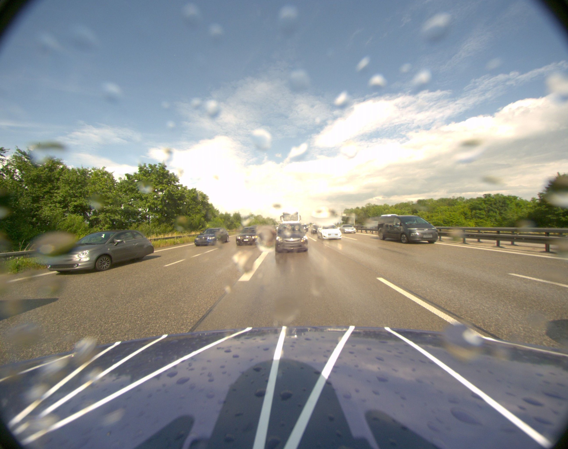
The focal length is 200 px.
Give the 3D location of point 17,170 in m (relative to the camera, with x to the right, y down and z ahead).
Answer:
(-20.28, -4.22, 15.11)

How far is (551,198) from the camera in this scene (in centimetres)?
2705

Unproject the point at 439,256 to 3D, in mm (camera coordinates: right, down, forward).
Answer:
(6936, 1332, 8954)

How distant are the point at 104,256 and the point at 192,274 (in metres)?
3.47

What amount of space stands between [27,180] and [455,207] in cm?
9503

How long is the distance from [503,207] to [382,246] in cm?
7277

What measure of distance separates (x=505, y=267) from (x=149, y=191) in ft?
106

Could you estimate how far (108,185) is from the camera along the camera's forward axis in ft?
56.4

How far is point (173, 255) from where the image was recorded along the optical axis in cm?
1150

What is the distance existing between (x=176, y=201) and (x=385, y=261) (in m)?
22.2

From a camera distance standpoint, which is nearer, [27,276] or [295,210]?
[27,276]

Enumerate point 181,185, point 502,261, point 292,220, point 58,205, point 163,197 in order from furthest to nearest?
1. point 292,220
2. point 181,185
3. point 163,197
4. point 58,205
5. point 502,261

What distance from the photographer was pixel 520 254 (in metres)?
8.75

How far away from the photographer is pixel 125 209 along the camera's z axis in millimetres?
24051

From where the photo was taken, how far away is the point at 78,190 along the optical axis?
1613 centimetres

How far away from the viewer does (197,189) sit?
40.0m

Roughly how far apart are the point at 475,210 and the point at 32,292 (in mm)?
89175

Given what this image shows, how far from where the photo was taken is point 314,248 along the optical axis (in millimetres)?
12841

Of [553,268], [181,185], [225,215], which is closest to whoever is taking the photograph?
[553,268]

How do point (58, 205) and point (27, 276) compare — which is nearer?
point (27, 276)

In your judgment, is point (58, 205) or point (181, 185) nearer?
point (58, 205)

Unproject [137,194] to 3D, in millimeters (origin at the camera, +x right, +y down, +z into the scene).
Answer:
(-16149, -3523, 21845)

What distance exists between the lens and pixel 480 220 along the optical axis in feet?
198
